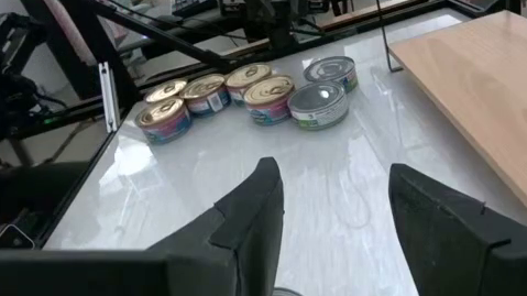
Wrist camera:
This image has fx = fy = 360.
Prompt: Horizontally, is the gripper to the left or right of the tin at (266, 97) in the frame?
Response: right

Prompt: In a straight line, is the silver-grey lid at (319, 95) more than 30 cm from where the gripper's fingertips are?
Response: yes

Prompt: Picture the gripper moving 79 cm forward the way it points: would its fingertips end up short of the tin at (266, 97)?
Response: no

